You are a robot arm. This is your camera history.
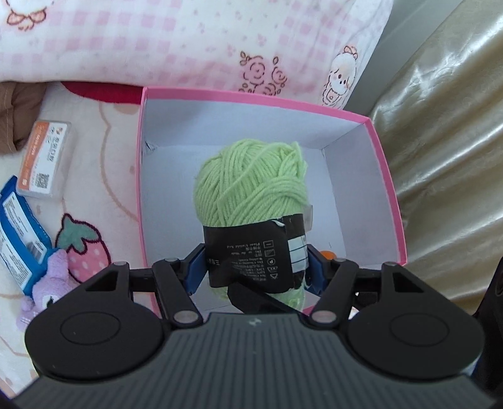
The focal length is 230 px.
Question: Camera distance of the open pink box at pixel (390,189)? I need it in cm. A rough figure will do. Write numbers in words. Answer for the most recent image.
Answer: Twenty-seven centimetres.

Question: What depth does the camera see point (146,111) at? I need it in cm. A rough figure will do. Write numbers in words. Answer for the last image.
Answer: Nineteen centimetres.

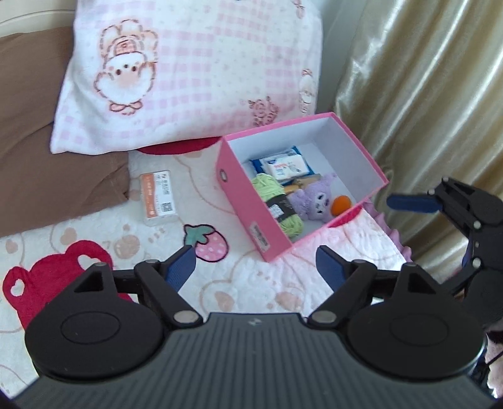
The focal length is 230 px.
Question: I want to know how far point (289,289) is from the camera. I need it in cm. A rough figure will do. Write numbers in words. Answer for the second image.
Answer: Thirty-eight centimetres.

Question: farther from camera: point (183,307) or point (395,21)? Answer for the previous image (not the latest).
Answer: Point (395,21).

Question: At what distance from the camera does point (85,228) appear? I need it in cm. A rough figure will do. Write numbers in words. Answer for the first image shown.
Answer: Twenty centimetres.

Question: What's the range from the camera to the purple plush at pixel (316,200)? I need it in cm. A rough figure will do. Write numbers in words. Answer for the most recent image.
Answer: Forty-three centimetres.

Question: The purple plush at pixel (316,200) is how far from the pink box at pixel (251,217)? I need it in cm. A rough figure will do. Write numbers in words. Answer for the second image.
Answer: Thirteen centimetres.

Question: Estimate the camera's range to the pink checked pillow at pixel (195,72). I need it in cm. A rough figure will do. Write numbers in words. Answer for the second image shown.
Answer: Thirty-seven centimetres.

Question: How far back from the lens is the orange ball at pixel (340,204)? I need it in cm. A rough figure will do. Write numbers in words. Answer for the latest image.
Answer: Forty-seven centimetres.

